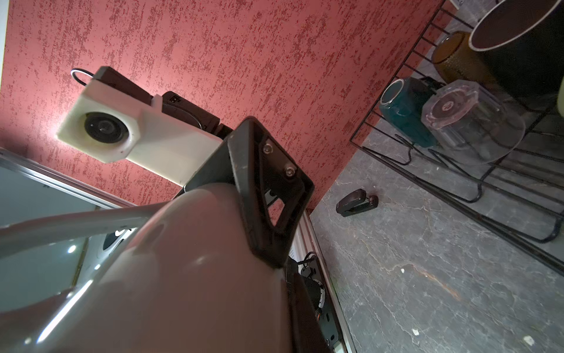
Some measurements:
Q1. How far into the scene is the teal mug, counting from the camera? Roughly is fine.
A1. About 33 centimeters

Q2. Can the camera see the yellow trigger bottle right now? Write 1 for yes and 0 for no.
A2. 0

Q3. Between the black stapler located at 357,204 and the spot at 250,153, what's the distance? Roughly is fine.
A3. About 41 centimeters

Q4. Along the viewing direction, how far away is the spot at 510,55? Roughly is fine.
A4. About 23 centimeters

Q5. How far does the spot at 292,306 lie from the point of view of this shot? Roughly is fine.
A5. About 7 centimeters

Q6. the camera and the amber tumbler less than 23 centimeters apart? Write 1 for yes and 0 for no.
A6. 0

